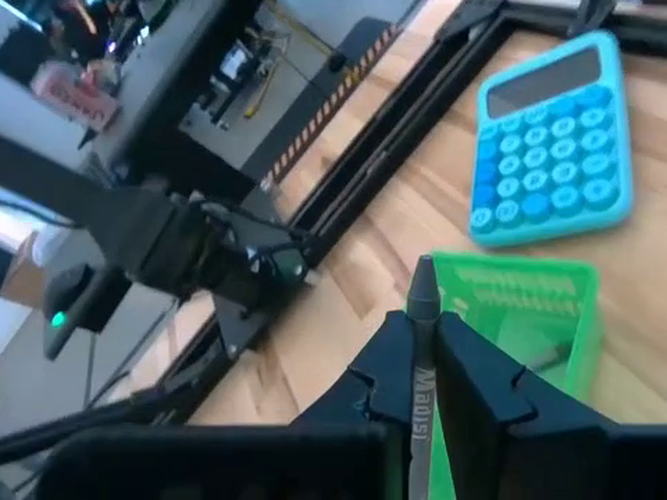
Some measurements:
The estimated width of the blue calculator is 10.5 cm.
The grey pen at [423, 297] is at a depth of 10.1 cm.
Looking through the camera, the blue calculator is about 30.8 cm away.
